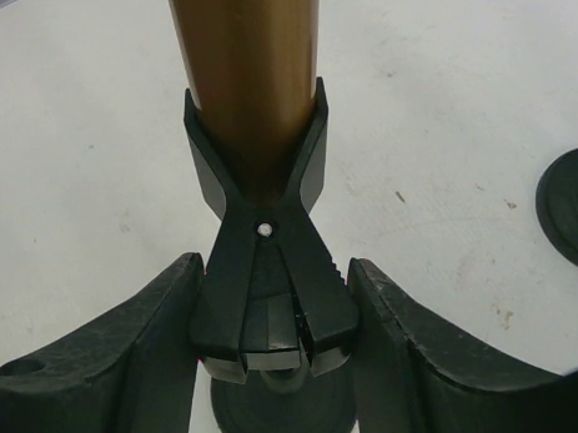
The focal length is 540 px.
- Give me the range from the camera to pixel [381, 228]. Roughly is fine.
- 45cm
- Tell me how far into the scene pixel [340, 149] sits, measured from the camera. Roughly is fine.
- 48cm
- Ranking pixel [411, 404] and pixel [109, 275] by distance from the camera, which comes out farther?
- pixel [109, 275]
- Pixel [271, 177]: more than 8cm from the lens or not?
- yes
- How far away from the viewer does pixel [262, 238] sit? Roughly is fine.
- 13cm
- What's the as-the-crow-flies distance from pixel [68, 296] to pixel [411, 404]? Roughly is fine.
- 41cm
- How far would I have to move to get from pixel [109, 275] to pixel [262, 238] in a straight line? Roughly is fine.
- 34cm
- how far away is pixel [68, 296] from the camera in this shot
Roughly is fine.
- 43cm
